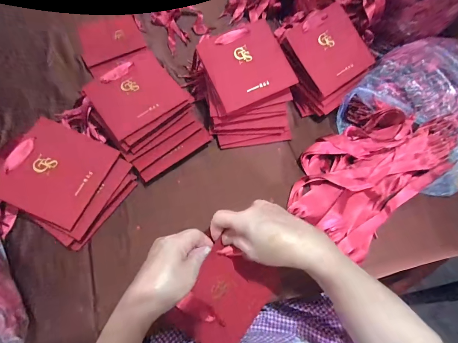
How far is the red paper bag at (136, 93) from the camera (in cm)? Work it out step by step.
Opposite edges: (103, 121), (167, 72)
Physical size ≈ 14.7 cm
Size in the image = √((167 - 103)² + (121 - 72)²) = 81 px
Focal length ≈ 280 px
Distance from the camera = focal length × physical size / size in the image = 280 × 14.7 / 81 = 50.8 cm
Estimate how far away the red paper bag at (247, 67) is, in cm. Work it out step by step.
Opposite edges: (206, 85), (282, 50)
Physical size ≈ 15.2 cm
Size in the image = √((282 - 206)² + (85 - 50)²) = 84 px
Distance from the camera = focal length × physical size / size in the image = 280 × 15.2 / 84 = 50.7 cm
